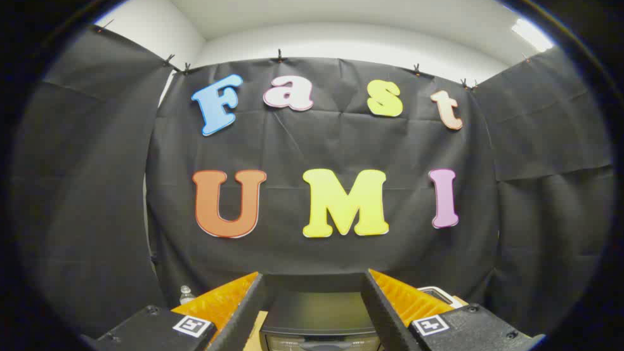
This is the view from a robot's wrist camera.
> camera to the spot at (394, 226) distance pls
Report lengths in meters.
0.769m from the camera.
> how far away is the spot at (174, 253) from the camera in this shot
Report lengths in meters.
The depth is 0.683m.
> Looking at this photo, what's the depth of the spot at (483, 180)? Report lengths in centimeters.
The camera is 83.2cm from the spot at (483, 180).
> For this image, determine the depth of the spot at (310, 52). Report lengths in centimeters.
Looks like 105.4cm.
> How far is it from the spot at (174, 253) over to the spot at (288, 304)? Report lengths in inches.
Best guess: 23.2in.
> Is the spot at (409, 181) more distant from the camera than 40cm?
yes
